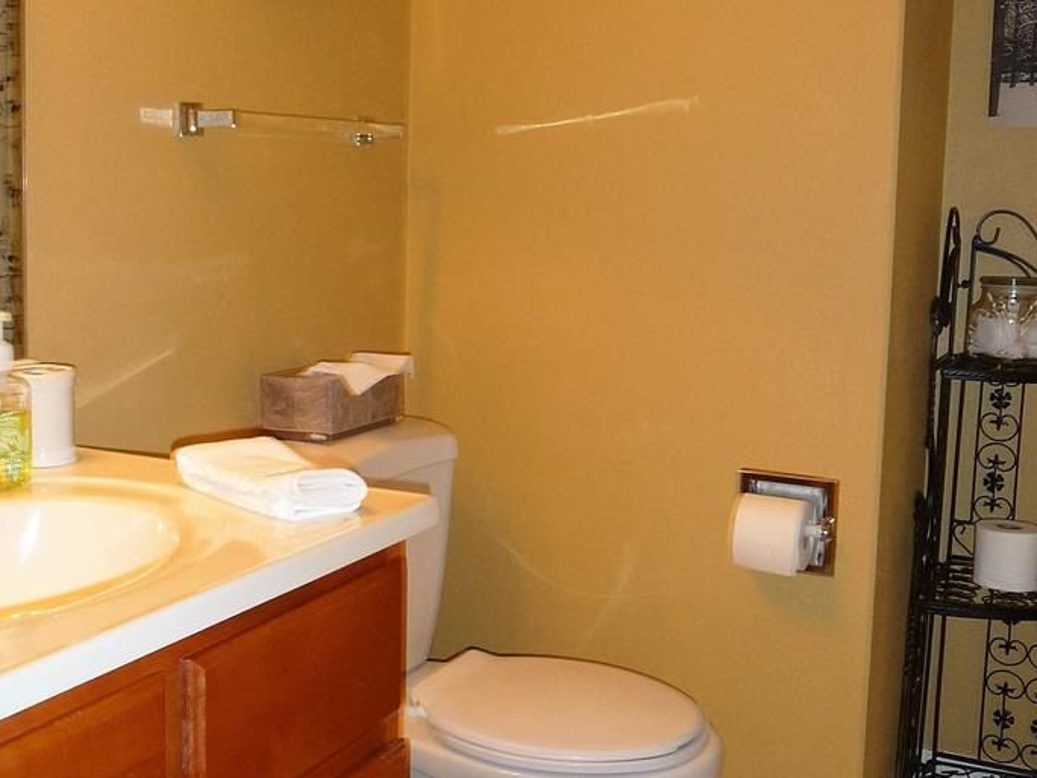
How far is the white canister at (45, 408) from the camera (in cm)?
145.1
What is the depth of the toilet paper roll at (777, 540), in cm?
195.6
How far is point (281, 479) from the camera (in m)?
1.308
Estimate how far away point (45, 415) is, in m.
1.415
